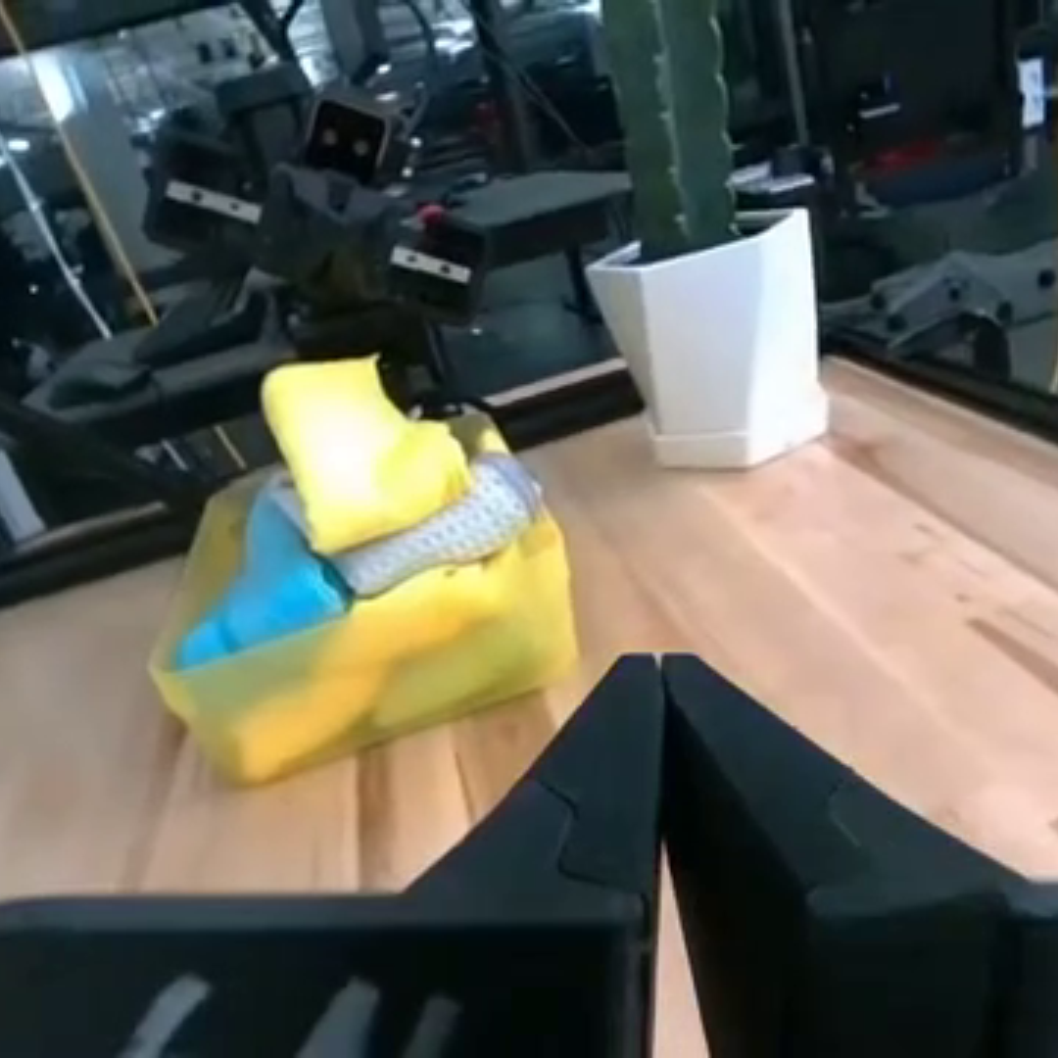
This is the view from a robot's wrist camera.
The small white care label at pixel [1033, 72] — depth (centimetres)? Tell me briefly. Approximately 278.7cm.
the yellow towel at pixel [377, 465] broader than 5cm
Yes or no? Yes.
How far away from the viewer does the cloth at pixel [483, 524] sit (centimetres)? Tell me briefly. Somewhere near 44.5cm.
